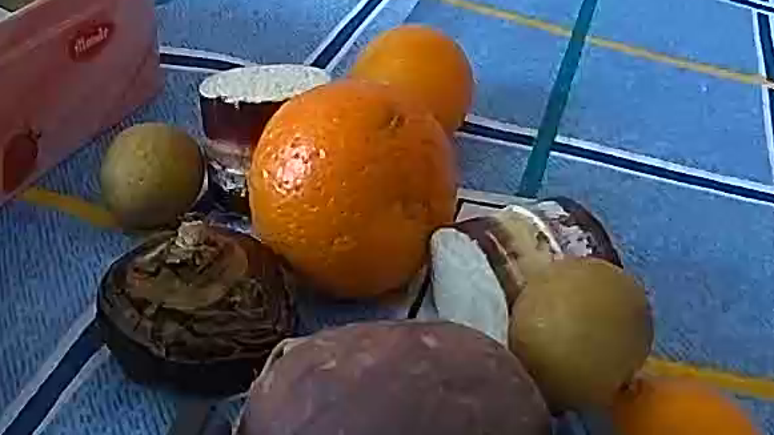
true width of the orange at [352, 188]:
4.1 centimeters.
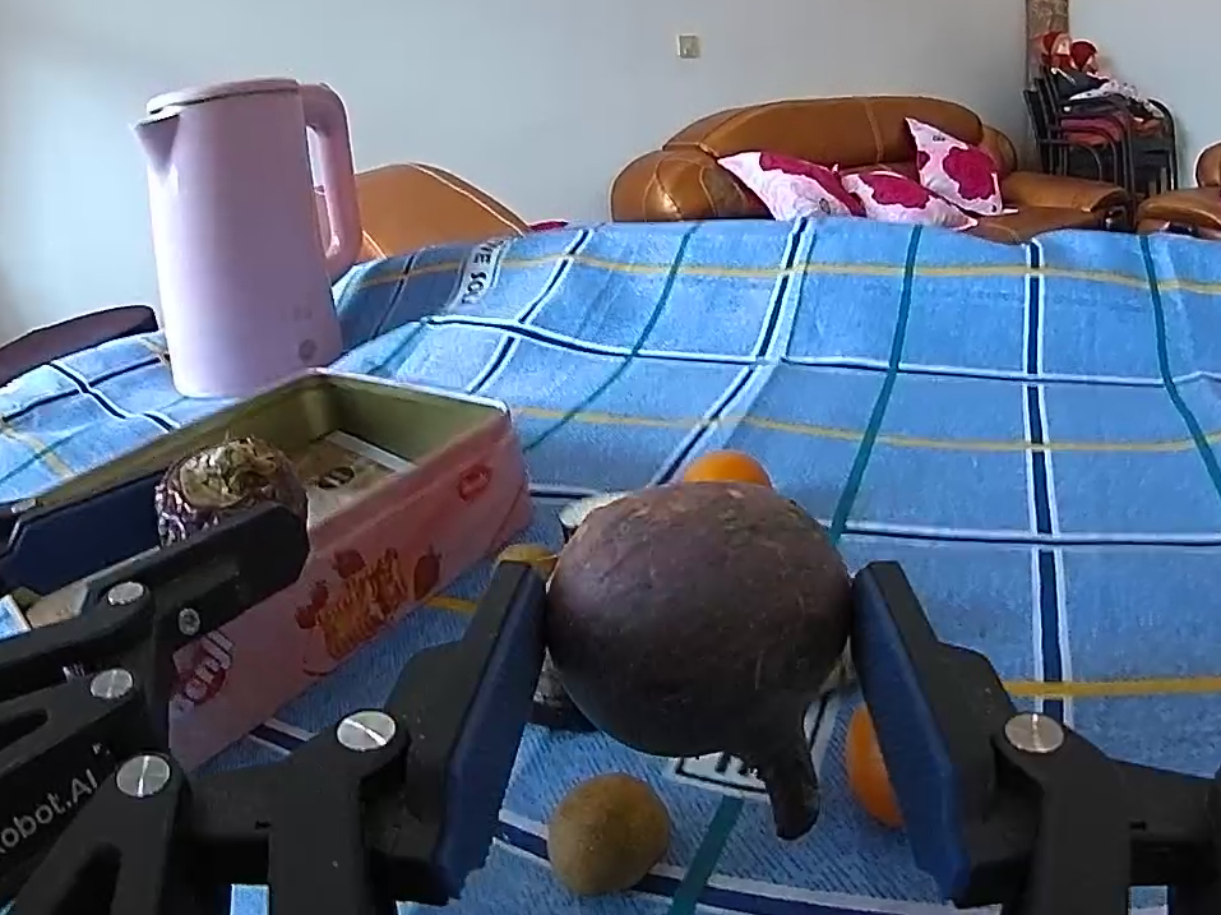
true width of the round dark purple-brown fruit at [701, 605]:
4.3 centimeters.
